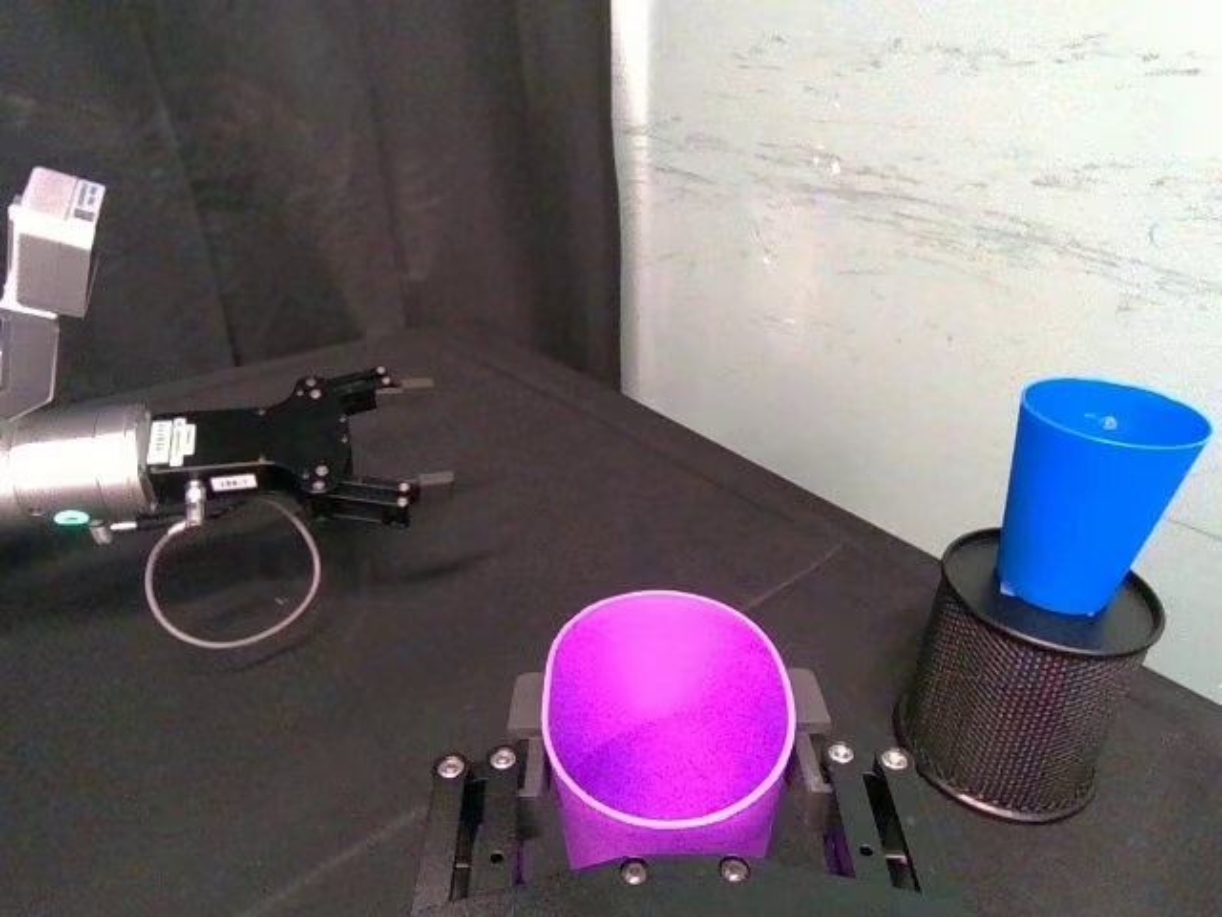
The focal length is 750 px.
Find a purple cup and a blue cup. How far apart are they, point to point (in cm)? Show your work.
Purple cup: pixel (669, 696), depth ≈ 17.0 cm
Blue cup: pixel (1104, 449), depth ≈ 25.6 cm
Gap across the image ≈ 16.7 cm
Depth gap = 25.6 − 17.0 = 8.6 cm
Distance = √(gap across the image² + depth gap²) = √(16.7² + 8.6²) = 18.8 cm
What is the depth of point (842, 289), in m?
0.808
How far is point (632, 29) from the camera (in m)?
0.927
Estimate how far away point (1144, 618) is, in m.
0.296
